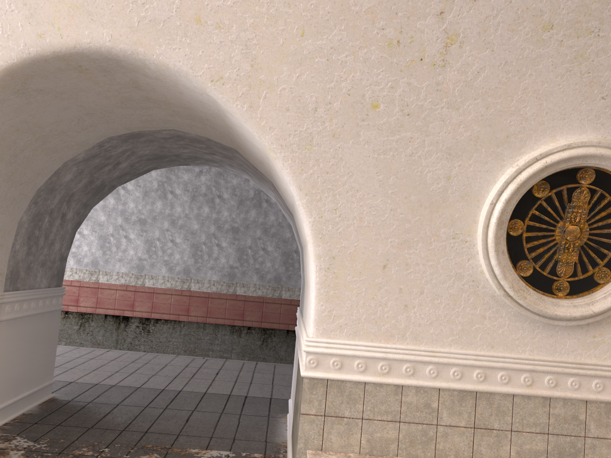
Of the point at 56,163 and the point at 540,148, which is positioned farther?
the point at 56,163

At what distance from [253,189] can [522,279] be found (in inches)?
313

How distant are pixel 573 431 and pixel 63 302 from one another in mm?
10621

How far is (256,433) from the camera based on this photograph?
5.29 m

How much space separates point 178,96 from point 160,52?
67 centimetres

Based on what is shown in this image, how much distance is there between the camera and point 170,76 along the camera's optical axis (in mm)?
3289

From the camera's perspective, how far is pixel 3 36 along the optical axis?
305 cm

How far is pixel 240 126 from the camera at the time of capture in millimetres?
3530

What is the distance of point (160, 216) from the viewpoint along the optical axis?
447 inches

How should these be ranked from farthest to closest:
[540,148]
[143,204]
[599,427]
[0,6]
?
[143,204]
[599,427]
[540,148]
[0,6]

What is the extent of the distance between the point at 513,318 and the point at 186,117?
291 cm

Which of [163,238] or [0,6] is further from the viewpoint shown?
[163,238]

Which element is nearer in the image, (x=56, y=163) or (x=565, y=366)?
(x=565, y=366)

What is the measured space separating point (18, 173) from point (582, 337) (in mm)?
4469

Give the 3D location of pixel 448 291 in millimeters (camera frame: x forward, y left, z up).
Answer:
(3542, -957, -417)

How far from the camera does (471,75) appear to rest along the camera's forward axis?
10.2 feet

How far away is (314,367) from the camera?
350 cm

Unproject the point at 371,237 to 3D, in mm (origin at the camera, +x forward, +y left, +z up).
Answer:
(3489, -435, -57)

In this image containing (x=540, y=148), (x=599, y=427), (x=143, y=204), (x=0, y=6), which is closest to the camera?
(x=0, y=6)

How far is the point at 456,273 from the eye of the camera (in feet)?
11.6

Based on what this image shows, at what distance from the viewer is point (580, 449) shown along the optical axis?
3.53 meters

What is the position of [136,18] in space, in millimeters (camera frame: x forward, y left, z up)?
(2979, 949, 1187)

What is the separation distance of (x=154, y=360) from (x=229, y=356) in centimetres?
332
